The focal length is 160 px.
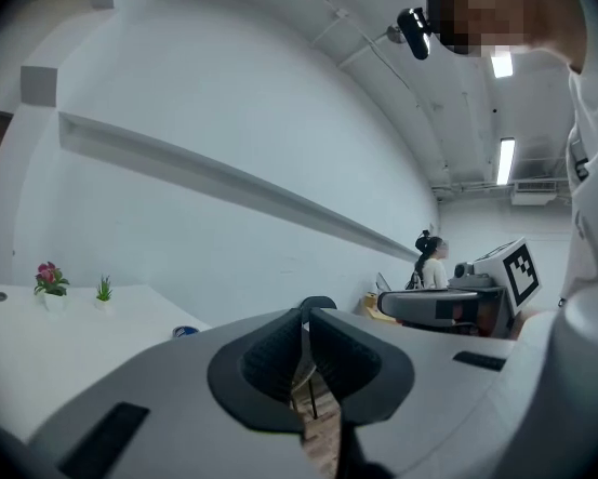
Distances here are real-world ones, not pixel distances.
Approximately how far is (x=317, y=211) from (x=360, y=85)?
65.76 inches

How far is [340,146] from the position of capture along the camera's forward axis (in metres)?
1.192

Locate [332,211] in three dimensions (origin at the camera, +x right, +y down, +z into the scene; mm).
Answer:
(249, -209, 1184)

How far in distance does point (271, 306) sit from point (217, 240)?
582mm

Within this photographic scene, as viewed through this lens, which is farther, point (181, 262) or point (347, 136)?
point (347, 136)

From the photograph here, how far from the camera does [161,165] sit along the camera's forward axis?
0.672m

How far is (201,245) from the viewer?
2.739 ft

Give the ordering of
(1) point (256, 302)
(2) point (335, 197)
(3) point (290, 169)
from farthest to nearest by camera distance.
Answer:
(2) point (335, 197) > (1) point (256, 302) > (3) point (290, 169)

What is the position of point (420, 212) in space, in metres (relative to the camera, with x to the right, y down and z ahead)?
(2.132, -0.462, 2.443)

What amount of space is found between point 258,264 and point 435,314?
99.9cm

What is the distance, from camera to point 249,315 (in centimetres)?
101.3

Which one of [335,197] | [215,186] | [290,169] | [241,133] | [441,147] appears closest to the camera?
[241,133]

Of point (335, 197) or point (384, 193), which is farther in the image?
point (384, 193)

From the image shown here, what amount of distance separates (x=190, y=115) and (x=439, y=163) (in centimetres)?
355.0

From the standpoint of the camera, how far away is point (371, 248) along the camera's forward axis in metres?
1.774

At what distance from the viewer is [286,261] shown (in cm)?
114.9

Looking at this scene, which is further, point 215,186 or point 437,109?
point 437,109

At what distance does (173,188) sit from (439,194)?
187.50 inches

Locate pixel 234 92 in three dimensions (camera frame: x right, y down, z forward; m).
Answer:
(-0.380, -0.834, 0.699)

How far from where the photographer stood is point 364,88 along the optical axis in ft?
4.600

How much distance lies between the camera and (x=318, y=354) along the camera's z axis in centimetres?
9.5

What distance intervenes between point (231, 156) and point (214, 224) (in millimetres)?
385

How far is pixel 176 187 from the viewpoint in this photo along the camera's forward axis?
0.733 metres
